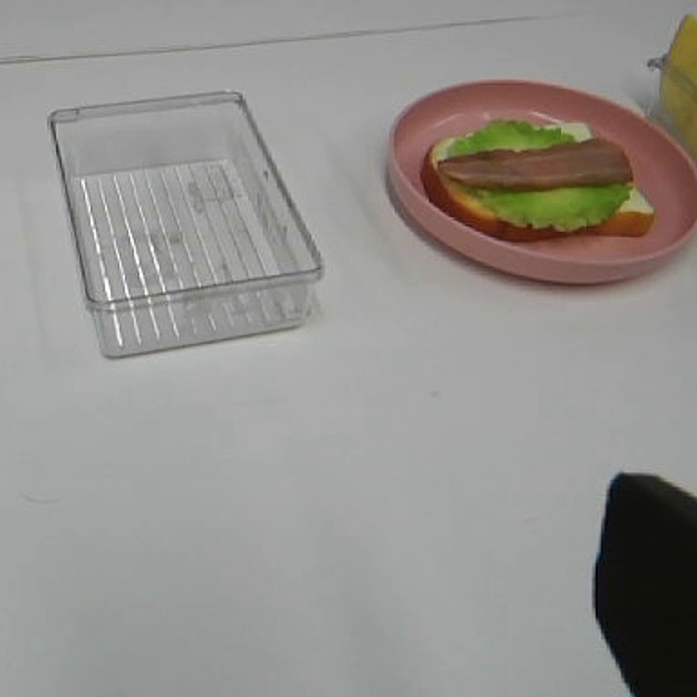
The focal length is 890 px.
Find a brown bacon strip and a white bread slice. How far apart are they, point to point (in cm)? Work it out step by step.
Brown bacon strip: at (596, 162), depth ≈ 59.5 cm
White bread slice: at (451, 198), depth ≈ 58.7 cm
Difference across the image ≈ 10.0 cm
Depth difference = 59.5 - 58.7 = 0.8 cm
Distance = √(difference across the image² + depth difference²) = √(10.0² + 0.8²) = 10.0 cm
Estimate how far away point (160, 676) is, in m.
0.379
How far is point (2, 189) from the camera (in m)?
0.605
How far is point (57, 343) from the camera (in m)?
0.510
